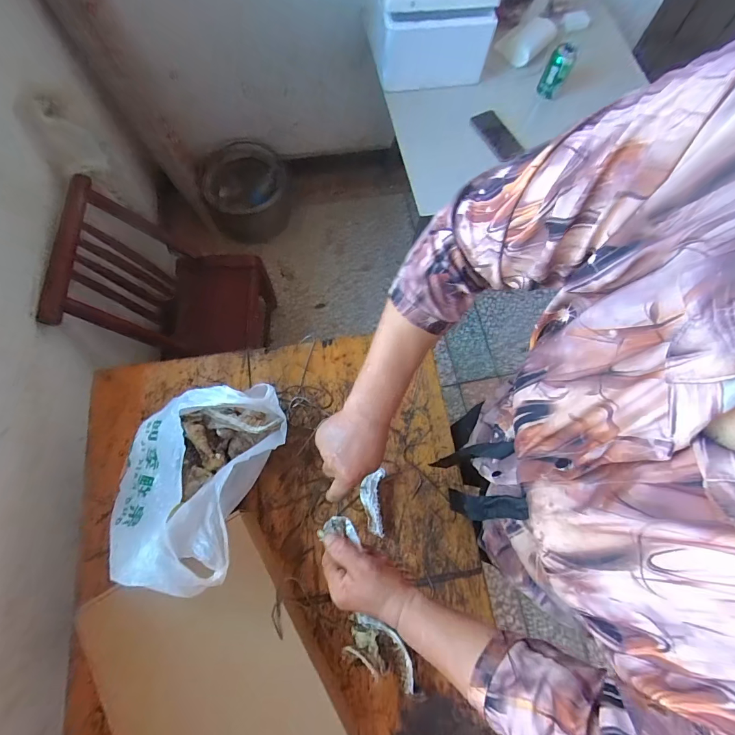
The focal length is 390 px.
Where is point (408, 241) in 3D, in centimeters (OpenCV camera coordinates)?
(17.5, -53.3, 164.4)

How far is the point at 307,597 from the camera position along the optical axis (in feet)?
2.08

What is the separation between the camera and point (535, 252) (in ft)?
1.06

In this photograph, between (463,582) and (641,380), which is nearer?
(641,380)

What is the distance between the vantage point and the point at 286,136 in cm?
163.7

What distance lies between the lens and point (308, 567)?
2.136 ft

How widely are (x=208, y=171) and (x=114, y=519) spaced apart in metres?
1.33

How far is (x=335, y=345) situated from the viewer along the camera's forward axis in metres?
0.80

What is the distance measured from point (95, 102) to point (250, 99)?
58.6cm

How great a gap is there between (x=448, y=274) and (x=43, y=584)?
840 mm

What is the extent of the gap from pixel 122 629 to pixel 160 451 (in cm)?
27.4

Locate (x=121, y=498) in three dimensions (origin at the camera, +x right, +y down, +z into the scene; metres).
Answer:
(-0.363, 0.194, 0.572)

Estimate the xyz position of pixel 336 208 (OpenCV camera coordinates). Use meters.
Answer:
(-0.129, -0.665, 1.618)

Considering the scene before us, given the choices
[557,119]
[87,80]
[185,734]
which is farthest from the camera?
[557,119]

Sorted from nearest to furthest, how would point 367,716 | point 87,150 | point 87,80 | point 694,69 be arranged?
point 694,69 < point 367,716 < point 87,150 < point 87,80

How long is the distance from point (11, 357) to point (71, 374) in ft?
0.39

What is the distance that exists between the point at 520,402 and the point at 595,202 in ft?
0.54

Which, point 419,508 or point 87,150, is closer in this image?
point 419,508

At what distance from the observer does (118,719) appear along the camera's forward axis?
53.3 cm

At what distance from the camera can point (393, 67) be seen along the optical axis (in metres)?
0.99

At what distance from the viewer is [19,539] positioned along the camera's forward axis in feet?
2.11

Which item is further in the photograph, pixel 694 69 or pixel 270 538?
pixel 270 538

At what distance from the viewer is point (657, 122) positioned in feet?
0.73
